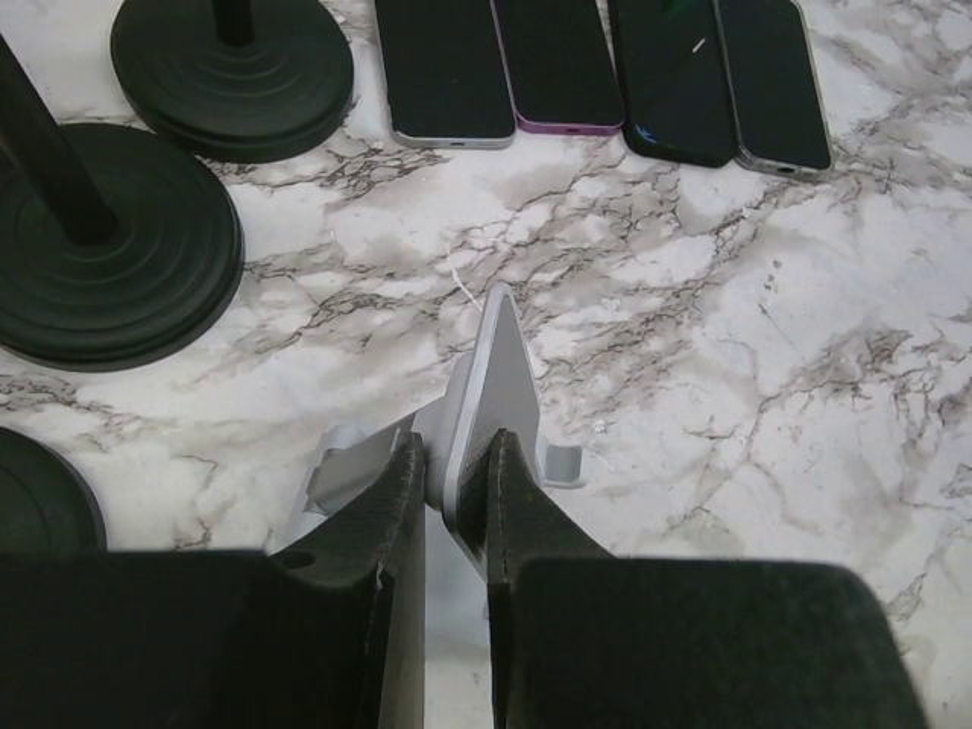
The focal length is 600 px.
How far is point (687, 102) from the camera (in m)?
0.369
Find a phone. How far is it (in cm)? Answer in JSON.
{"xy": [555, 44], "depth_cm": 35.5}
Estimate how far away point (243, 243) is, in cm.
27.2
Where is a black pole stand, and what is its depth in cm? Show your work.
Location: (237, 79)
Edge pixels: (120, 82), (353, 82)
Apparent size = 353 - 120 = 233 px
True size ≈ 10.6 cm
Depth = focal length × true size / apparent size = 600 × 10.6 / 233 = 27.3 cm
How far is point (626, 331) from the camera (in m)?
0.317
